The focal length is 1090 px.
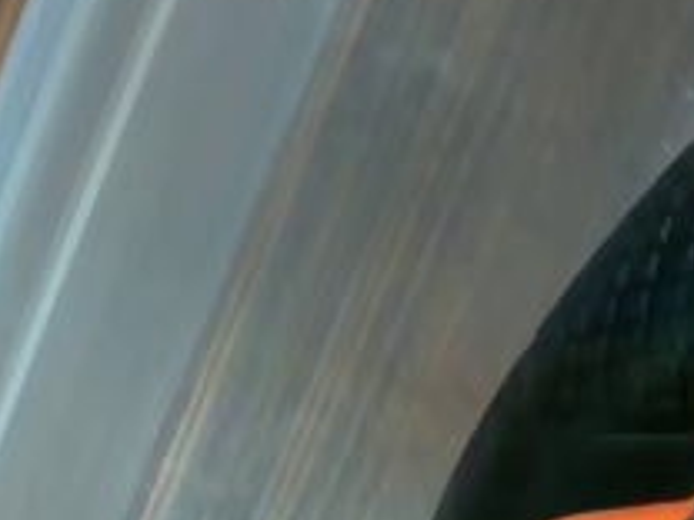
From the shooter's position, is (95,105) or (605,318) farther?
(95,105)

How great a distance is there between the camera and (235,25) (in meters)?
0.182

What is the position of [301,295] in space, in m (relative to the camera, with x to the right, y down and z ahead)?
(-0.007, 0.006, 0.187)

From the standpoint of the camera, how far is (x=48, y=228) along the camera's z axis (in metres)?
0.188

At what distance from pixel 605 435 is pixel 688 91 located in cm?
12.9

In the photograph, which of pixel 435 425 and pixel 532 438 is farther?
pixel 435 425

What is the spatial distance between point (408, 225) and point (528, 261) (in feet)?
0.071

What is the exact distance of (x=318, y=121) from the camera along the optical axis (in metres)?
0.183

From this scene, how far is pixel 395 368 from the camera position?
0.188m

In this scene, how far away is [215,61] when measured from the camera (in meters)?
0.183

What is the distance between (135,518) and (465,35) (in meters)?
0.101

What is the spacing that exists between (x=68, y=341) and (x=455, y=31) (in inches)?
3.30

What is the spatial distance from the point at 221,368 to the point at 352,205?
0.119 ft

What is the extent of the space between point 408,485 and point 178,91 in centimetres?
7.8

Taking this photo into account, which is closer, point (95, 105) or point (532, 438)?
point (532, 438)

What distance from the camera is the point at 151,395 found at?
0.626 ft

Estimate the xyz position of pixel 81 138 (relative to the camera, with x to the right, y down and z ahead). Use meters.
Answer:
(-0.043, -0.020, 0.186)

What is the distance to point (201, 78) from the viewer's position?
0.183 m

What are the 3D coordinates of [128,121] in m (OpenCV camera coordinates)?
(-0.035, -0.022, 0.185)

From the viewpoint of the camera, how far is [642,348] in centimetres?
6.2

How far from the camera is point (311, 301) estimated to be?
0.187 meters
